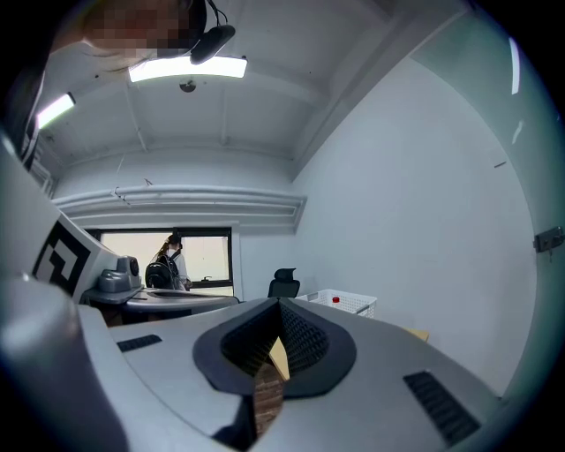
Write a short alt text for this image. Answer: Wide-angle gripper view of a white room with a person standing near a window.
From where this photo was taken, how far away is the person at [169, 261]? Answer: 63.4 inches
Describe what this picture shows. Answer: A fisheye view from a gripper shows its dark, textured jaws in a white-walled room, with a masked person by a window, a black chair and a white basket in the background.
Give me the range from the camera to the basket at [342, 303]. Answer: 27.1 inches
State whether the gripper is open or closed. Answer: It looks closed at the tips.
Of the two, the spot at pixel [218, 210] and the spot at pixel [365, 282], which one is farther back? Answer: the spot at pixel [218, 210]
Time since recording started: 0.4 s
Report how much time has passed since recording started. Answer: 0.4 s have passed since recording started.
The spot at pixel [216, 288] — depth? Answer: 71.7 inches
